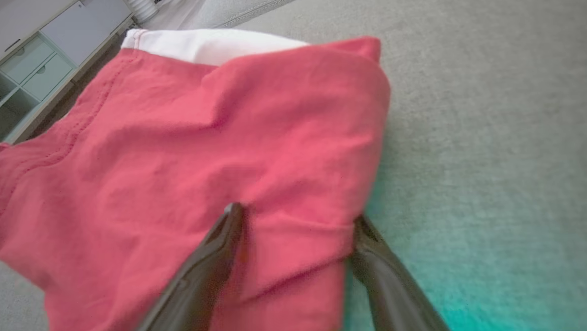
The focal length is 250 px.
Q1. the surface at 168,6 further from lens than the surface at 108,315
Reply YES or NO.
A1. YES

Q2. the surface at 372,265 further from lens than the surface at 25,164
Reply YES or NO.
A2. NO

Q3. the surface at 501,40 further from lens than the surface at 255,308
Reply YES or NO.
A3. YES

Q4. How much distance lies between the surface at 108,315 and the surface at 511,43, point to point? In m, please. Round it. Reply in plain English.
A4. ~0.20 meters

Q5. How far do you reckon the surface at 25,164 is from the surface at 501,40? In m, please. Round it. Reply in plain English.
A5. That's roughly 0.23 meters.

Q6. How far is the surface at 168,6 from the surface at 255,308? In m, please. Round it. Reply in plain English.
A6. Somewhere around 3.60 meters.

